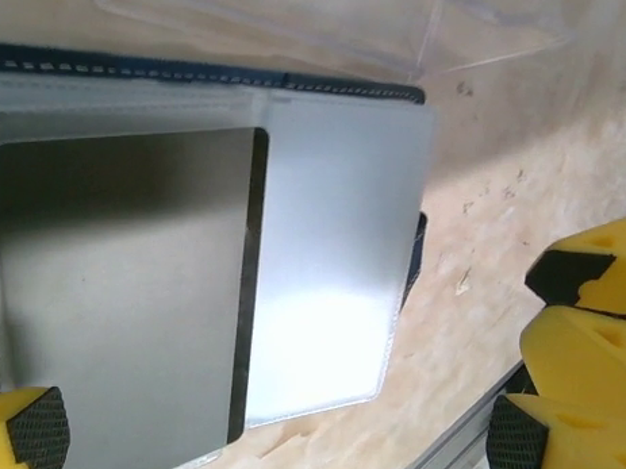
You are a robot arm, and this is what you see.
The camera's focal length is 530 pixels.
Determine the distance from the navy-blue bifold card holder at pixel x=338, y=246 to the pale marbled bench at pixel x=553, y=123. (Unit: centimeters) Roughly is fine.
17 cm

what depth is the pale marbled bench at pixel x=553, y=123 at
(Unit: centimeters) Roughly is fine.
26 cm

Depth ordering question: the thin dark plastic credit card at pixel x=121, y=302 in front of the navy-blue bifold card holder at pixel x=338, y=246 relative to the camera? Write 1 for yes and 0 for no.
1

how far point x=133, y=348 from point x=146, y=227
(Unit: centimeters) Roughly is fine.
3 cm

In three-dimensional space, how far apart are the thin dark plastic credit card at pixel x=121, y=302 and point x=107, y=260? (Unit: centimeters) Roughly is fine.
1 cm

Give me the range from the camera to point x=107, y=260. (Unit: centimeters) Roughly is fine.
10 cm

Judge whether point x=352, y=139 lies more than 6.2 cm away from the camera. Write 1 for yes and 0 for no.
1

